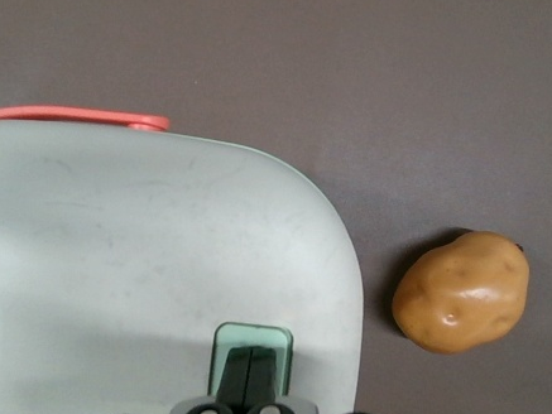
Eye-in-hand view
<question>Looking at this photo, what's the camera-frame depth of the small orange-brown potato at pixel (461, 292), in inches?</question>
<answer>11.4 inches</answer>
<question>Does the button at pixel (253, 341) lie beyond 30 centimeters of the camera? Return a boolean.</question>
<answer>false</answer>
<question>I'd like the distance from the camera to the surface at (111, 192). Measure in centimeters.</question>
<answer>16.1 centimeters</answer>
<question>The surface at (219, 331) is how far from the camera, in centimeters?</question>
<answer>15.7 centimeters</answer>
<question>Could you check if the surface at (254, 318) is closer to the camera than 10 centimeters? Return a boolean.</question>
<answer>false</answer>
